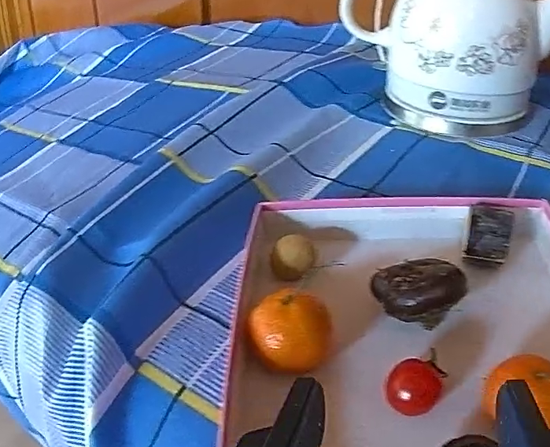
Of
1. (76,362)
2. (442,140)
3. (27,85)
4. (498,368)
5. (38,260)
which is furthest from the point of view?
(27,85)

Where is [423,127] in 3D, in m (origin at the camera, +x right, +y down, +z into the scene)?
(0.137, -0.093, 0.435)

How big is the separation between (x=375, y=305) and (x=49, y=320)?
0.653 ft

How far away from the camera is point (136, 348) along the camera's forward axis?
25.6cm

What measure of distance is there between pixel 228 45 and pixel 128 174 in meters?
0.393

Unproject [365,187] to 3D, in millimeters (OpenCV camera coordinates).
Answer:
(68, -27, 359)

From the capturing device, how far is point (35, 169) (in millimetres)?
455

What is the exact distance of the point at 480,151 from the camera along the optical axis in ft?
1.275

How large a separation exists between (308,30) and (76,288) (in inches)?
21.17

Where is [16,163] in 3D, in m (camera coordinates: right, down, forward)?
(-0.289, -0.069, 0.474)

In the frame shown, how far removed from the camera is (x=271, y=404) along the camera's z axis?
0.712 ft

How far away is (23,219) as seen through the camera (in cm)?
38.0

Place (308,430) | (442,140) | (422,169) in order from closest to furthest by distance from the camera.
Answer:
(308,430), (422,169), (442,140)

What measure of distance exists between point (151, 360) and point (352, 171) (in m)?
0.217

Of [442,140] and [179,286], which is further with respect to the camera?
[442,140]

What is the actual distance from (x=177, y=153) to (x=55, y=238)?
12.4cm

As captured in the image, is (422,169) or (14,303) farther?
(422,169)

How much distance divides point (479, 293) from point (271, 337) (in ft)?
0.415

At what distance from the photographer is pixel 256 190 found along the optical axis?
349 millimetres

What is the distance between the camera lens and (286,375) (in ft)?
0.747

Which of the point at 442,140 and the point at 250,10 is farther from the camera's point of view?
the point at 250,10

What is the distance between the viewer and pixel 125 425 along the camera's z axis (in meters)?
0.227

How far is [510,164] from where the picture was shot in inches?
14.60
